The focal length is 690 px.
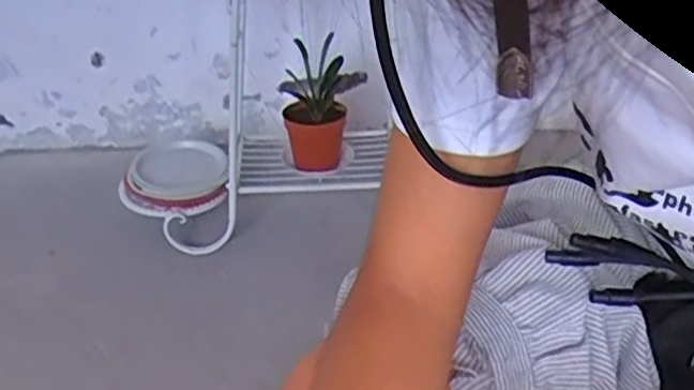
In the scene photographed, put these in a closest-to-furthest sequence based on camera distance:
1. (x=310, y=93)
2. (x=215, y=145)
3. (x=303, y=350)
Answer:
(x=303, y=350) → (x=310, y=93) → (x=215, y=145)

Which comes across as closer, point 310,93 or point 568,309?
point 568,309

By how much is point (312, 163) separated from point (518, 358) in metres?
0.828

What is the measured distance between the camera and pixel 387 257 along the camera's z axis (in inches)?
13.91

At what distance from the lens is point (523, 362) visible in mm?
429

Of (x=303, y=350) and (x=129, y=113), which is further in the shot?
(x=129, y=113)

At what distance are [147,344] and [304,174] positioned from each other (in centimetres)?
39.2

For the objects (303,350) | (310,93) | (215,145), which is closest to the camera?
(303,350)

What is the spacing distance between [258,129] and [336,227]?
15.35 inches

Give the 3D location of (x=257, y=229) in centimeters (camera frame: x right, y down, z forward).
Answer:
(-15.2, 5.9, 117.5)

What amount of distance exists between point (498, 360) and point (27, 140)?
1307mm

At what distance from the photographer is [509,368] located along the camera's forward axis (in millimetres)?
422

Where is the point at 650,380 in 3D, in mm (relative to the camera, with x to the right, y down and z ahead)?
(200, 122, 455)

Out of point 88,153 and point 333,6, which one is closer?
point 333,6

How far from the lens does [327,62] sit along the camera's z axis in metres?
1.217

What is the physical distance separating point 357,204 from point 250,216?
0.187m

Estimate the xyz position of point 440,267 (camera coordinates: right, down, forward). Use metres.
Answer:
(0.047, 0.036, 0.344)

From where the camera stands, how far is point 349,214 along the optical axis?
1.194 meters

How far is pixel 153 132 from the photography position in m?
1.504

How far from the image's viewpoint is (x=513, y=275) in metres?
0.454

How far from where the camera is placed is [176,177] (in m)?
1.299

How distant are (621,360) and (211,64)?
1.158m

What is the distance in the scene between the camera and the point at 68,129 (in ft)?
4.720
